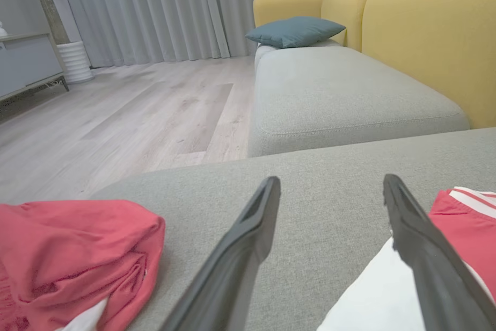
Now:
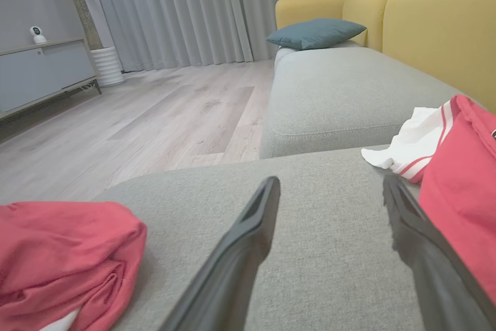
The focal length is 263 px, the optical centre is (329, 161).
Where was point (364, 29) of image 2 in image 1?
[344, 28]
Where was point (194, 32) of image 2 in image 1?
[167, 27]
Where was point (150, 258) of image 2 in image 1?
[165, 251]
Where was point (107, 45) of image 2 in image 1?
[73, 39]
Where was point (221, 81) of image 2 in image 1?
[198, 78]
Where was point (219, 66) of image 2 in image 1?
[194, 63]
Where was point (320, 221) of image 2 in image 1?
[321, 211]
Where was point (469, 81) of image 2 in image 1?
[444, 82]
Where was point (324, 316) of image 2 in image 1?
[333, 289]
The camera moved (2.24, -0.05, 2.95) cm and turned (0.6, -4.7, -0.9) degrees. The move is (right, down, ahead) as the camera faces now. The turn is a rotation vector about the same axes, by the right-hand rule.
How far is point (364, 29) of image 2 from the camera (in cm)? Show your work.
Same point in image 1: (344, 28)
Lens distortion: small
Corrected for the turn = (344, 28) rotated by (-0.6, 4.7, 0.9) degrees = (368, 31)
Disparity in x = 368 - 364 = 4 px, too small to triangulate
Estimated depth: about 167.2 cm
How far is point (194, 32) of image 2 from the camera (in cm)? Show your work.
Same point in image 1: (167, 27)
Lens distortion: small
Corrected for the turn = (167, 27) rotated by (-0.6, 4.7, 0.9) degrees = (198, 34)
Disparity in x = 198 - 194 = 4 px, too small to triangulate
Estimated depth: about 320.9 cm
